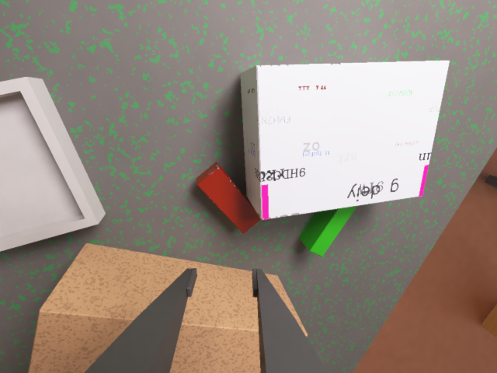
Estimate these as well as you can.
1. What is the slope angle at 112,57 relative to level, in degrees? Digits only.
0
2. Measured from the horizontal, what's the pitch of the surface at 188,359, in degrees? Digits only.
0
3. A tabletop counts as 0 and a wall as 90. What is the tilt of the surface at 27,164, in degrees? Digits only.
0
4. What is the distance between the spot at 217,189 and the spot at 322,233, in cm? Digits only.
12.2
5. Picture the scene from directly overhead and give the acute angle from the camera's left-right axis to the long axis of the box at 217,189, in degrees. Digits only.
53
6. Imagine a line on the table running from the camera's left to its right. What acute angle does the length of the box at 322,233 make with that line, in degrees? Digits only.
59
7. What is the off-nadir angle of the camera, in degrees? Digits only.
23
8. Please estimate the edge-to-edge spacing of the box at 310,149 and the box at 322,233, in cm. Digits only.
0.6
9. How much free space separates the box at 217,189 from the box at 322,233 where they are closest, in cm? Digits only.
6.5
